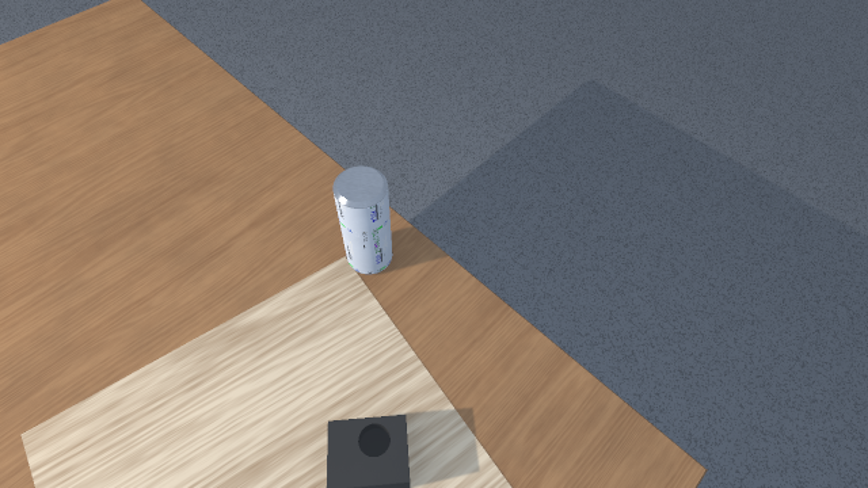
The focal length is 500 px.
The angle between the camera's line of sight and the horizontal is 57 degrees.
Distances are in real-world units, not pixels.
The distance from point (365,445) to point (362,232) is 20.3 cm.
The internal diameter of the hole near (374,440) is 2.9 cm.
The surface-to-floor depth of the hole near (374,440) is 1.8 cm.
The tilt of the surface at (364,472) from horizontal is 0 degrees.
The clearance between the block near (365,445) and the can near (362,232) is 16.9 cm.
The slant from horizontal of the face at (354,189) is 0 degrees.
